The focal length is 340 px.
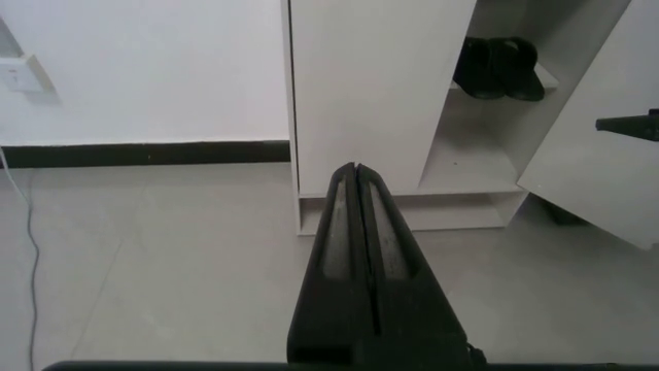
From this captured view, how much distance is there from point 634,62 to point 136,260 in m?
1.039

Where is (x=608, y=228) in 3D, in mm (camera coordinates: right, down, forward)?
(586, 81, 682)

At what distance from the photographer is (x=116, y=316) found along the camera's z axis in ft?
2.254

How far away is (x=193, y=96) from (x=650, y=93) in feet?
3.030

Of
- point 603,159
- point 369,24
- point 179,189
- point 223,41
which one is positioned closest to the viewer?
point 369,24

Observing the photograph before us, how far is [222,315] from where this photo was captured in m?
0.700

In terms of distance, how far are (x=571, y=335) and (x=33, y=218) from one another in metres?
1.297

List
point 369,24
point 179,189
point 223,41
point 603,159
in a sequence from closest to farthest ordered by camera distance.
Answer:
1. point 369,24
2. point 603,159
3. point 223,41
4. point 179,189

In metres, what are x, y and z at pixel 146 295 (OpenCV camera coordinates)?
(-0.392, 0.230, 0.720)

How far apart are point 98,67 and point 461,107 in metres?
0.919

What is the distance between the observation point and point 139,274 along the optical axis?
2.460 ft

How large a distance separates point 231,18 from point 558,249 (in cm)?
97.2

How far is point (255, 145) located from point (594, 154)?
784mm

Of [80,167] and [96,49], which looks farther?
[80,167]

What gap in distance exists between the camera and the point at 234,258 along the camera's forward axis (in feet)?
2.584

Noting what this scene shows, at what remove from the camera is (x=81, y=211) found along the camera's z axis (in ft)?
2.782

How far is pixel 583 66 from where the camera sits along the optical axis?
1.901ft

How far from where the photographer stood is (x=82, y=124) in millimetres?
864

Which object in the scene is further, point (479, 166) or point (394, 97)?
point (479, 166)

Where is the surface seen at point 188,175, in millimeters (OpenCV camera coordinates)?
(-391, -39, 944)

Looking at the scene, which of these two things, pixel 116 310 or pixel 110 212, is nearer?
pixel 116 310

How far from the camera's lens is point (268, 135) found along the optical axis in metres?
0.935

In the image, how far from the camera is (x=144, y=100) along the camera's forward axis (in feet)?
2.735
